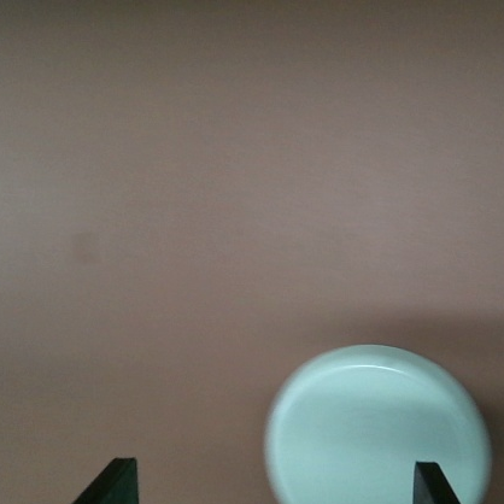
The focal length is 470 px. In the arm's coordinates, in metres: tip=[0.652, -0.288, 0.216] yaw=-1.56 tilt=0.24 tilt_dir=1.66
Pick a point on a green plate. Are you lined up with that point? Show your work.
Green plate: pixel (376, 452)
Spot straight below the gripper: (360, 341)
Offset right in the image ≈ 0.015 m
Offset up in the image ≈ -0.087 m
Image right, in the arm's axes = (cos(yaw), sin(yaw)) = (cos(-1.56), sin(-1.56)) = (0.011, -1.000)
Image up, in the arm's axes = (-sin(yaw), cos(yaw)) = (1.000, 0.011)
Move = offset right × image right + offset up × image up = 0.015 × (0.011, -1.000) + (-0.087) × (1.000, 0.011) = (-0.087, -0.016) m
New position = tip + move = (0.652, -0.288) + (-0.087, -0.016) = (0.565, -0.304) m
Length of the move = √((-0.087)² + (-0.016)²) = 0.088 m
Lined up (within 0.02 m)? 0.088 ≥ 0.02, so no
